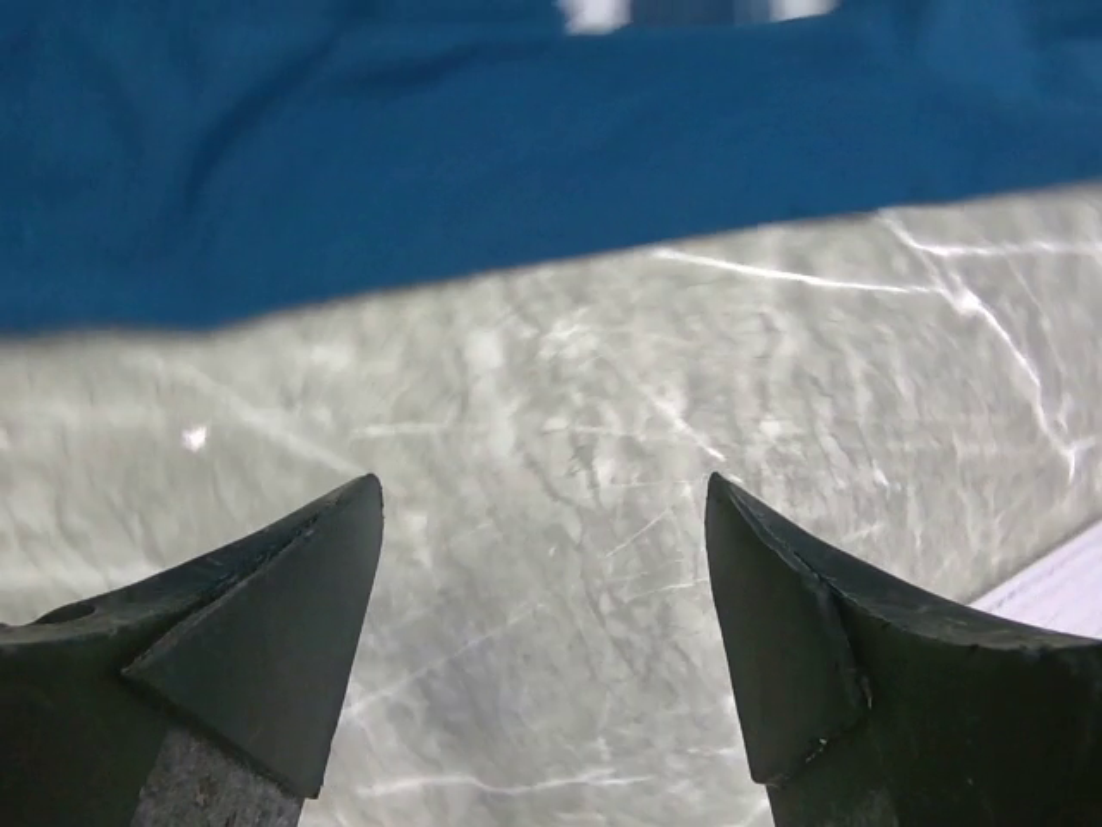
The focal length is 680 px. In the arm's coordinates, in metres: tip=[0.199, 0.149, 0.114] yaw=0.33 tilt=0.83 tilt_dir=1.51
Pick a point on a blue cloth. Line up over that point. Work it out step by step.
Blue cloth: at (216, 162)
Where the gripper would land: (438, 427)
Offset right in the image: about -0.069 m
Offset up in the image: about 0.086 m
Image right, in the arm's axes = (cos(yaw), sin(yaw)) = (cos(0.33), sin(0.33)) = (0.946, 0.324)
Image up, in the arm's axes = (-sin(yaw), cos(yaw)) = (-0.324, 0.946)
Move = offset right * image right + offset up * image up = -0.069 * (0.946, 0.324) + 0.086 * (-0.324, 0.946) = (-0.093, 0.059) m
Goal = tip + move = (0.199, 0.149) + (-0.093, 0.059) = (0.106, 0.208) m
Length of the move = sqrt((-0.093)^2 + 0.059^2) = 0.110 m
Already lined up (within 0.02 m)? 0.110 >= 0.02, so no
